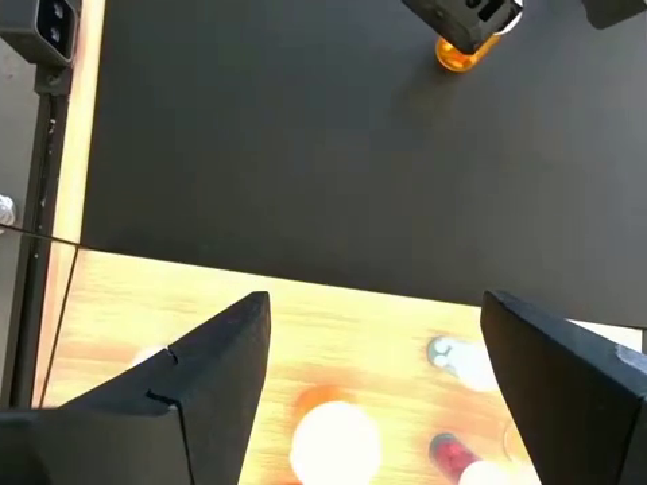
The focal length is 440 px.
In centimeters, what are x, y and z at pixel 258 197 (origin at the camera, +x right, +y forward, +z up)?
(-5.0, 34.5, 3.5)

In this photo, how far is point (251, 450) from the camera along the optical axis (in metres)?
0.278

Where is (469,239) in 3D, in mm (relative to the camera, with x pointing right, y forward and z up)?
(120, 356, 3)

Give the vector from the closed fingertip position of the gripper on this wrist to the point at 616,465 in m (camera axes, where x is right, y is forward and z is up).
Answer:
(0.026, -0.048, -0.014)

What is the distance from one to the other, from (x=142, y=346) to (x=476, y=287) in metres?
0.249

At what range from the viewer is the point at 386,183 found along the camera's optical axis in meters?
0.356

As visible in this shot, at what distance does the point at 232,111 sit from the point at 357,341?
20.4cm

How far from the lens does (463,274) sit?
35.2 centimetres

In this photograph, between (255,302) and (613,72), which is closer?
(255,302)

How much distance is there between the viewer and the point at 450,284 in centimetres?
35.0

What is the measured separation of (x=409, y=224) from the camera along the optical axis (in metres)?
0.353

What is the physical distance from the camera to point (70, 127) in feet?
1.114

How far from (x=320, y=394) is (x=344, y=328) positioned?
0.045m

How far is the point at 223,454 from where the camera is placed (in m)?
0.078

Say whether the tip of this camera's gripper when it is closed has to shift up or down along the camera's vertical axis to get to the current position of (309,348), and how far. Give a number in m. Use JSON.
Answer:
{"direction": "down", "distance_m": 0.051}

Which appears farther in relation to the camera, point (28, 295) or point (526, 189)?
point (526, 189)

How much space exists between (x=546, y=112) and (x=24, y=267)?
0.436 meters

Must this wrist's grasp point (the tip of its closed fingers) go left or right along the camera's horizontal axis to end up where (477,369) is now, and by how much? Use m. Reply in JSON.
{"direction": "right", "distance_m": 0.068}

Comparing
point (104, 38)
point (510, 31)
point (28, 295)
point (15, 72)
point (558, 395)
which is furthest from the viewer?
point (15, 72)

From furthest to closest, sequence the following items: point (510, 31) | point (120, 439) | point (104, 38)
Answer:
point (510, 31), point (104, 38), point (120, 439)

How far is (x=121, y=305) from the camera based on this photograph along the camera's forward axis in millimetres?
283

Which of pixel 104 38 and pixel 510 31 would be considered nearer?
pixel 104 38

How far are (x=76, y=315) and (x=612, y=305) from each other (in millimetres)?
407

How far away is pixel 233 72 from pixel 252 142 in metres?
0.060

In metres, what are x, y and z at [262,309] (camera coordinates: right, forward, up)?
(-0.013, 0.099, -0.015)

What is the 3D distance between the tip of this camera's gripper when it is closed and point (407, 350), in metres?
0.199

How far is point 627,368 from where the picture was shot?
64mm
